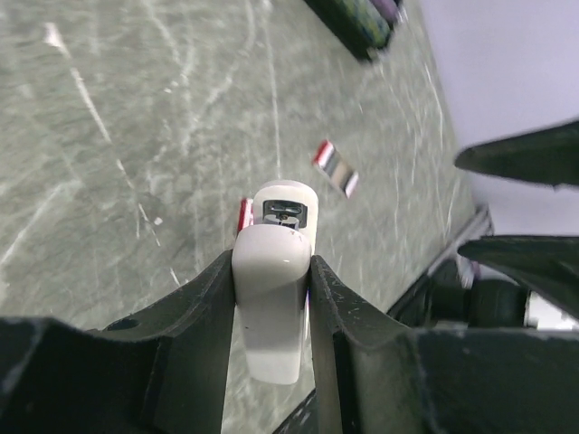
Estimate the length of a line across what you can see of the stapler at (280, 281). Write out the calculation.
True size: about 2.7 cm
Opposite edges: (233, 277), (306, 284)
Apparent size = sqrt((306 - 233)^2 + (284 - 277)^2) = 73 px
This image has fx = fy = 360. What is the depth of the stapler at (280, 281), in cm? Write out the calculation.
Depth = focal length * true size / apparent size = 360 * 2.7 / 73 = 13.3 cm
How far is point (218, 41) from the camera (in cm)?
36.2
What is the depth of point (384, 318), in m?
0.08
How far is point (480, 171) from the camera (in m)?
0.18
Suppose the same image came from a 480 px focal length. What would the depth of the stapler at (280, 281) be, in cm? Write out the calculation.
Depth = focal length * true size / apparent size = 480 * 2.7 / 73 = 17.8 cm
